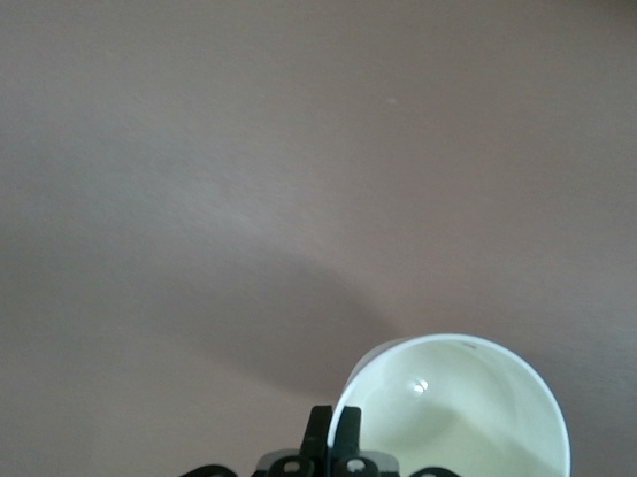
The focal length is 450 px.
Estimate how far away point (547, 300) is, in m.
0.255
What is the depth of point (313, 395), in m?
0.266
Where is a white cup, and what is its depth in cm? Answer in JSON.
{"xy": [452, 401], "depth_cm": 20.1}
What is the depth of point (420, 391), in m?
0.210
